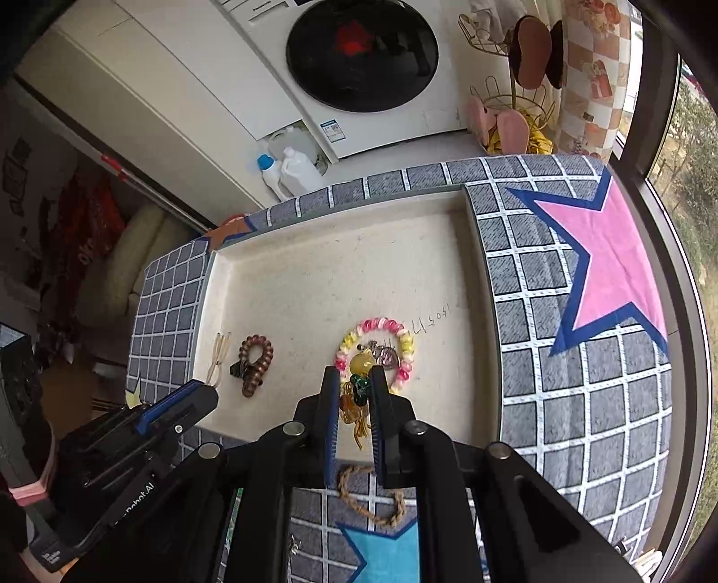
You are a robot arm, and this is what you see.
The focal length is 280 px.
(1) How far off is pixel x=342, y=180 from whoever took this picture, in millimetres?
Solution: 1117 mm
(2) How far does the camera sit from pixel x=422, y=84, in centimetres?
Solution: 69.4 cm
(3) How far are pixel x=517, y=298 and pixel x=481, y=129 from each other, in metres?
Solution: 0.898 m
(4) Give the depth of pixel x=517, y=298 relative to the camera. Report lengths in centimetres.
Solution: 18.8 cm
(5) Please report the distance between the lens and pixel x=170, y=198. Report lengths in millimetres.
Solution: 888 mm
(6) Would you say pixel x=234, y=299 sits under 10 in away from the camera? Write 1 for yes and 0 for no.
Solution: 0
